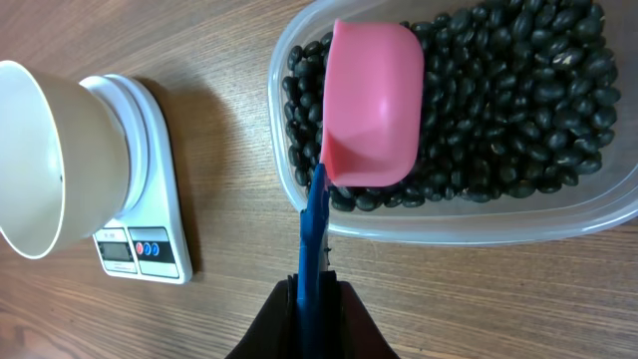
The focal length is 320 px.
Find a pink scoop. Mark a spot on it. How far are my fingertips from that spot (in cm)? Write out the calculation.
Where the fingertips would meet: pixel (314, 297), depth ≈ 9.5 cm
Pink scoop: pixel (373, 90), depth ≈ 12.8 cm
Forward = object depth − fingertip depth = 12.8 − 9.5 = 3.3 cm
Right of the fingertips ≈ 2.3 cm
Down from the fingertips ≈ -7.0 cm
Distance = √(forward² + right² + down²) = √(3.3² + 2.3² + (-7.0)²) = 8.1 cm
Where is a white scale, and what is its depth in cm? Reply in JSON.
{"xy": [141, 242], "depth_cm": 33.7}
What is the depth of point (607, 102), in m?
0.129
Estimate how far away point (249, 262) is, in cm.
29.3
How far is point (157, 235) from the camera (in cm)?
32.0
